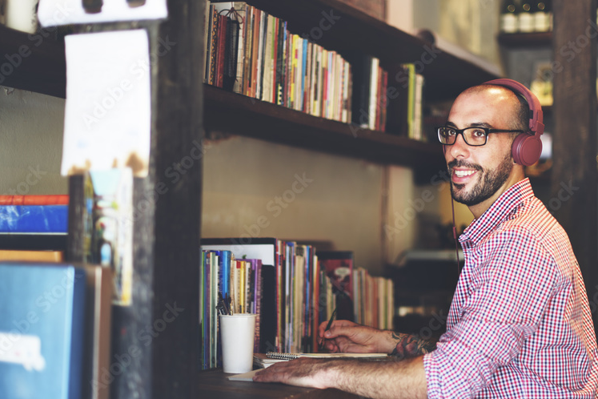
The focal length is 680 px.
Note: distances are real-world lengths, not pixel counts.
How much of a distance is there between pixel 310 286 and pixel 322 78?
0.70m

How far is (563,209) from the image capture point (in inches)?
90.7

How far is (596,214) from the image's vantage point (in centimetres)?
237

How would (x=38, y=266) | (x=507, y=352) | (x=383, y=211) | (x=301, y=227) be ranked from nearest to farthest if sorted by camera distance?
(x=38, y=266) → (x=507, y=352) → (x=301, y=227) → (x=383, y=211)

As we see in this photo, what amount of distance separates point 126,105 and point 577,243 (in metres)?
1.75

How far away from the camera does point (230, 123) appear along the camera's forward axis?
2.28m

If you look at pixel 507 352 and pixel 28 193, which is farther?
pixel 28 193

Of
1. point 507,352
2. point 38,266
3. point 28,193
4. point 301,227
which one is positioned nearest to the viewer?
point 38,266

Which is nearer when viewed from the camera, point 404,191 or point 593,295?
point 593,295

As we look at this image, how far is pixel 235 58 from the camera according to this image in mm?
1932

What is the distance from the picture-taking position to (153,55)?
1096 mm

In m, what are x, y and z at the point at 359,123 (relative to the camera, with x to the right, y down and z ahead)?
(0.22, -0.28, 2.54)

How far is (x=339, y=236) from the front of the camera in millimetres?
3114

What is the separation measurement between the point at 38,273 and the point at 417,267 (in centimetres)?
230

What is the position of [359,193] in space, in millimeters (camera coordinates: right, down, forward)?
(289, -29, 3264)

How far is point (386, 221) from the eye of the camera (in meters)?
3.49

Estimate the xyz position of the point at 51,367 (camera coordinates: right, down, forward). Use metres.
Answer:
(-0.37, 0.25, 1.04)

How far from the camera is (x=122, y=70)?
3.66 feet

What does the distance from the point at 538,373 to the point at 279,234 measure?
4.55 ft

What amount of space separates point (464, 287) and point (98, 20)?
101 cm

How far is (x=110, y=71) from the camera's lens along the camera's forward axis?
1.13 m

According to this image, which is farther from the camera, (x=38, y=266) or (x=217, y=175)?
(x=217, y=175)

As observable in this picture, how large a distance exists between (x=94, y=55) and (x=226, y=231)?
133cm
